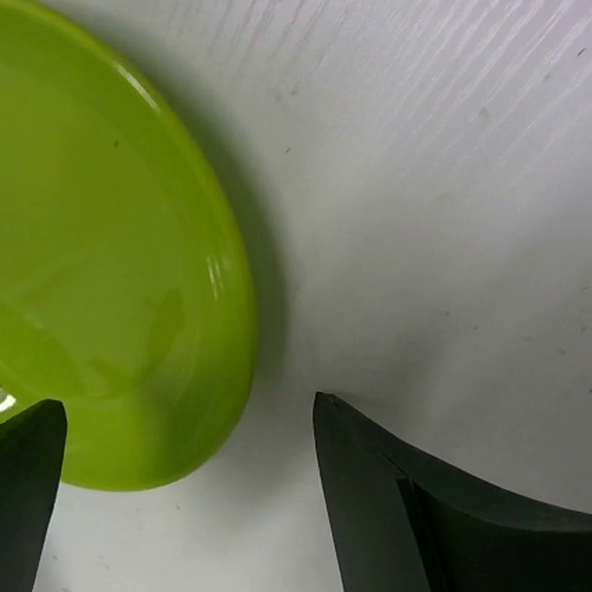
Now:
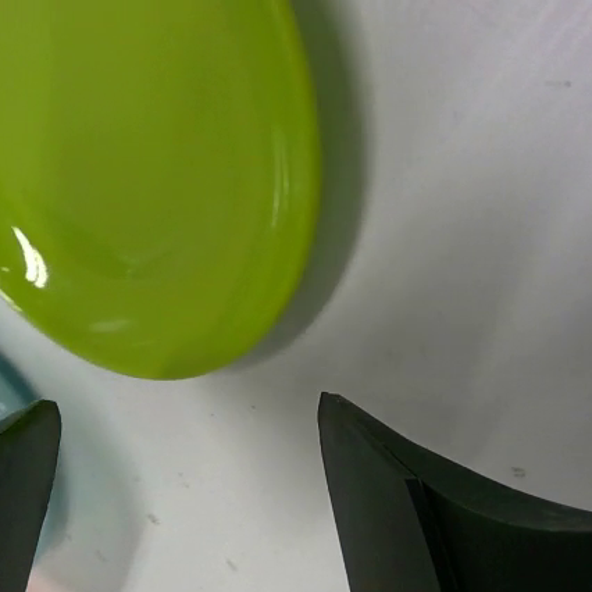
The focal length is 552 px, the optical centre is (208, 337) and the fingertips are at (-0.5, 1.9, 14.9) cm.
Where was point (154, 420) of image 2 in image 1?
[80, 510]
